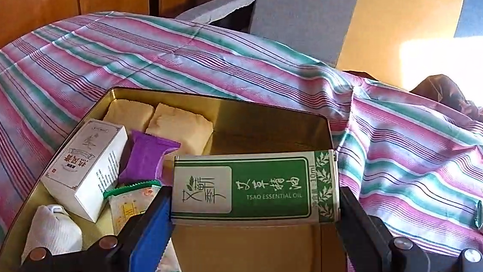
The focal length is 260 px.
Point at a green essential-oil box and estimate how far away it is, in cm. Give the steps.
Location: (254, 188)
Endpoints: (251, 154), (254, 221)
Size in the image = √((254 - 251)² + (221 - 154)²) = 67 px
Real size ≈ 2.8 cm
Distance from the camera = focal length × real size / size in the image = 260 × 2.8 / 67 = 10.9 cm
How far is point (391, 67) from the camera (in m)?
0.858
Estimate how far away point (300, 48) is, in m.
0.970
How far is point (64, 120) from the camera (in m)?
0.316
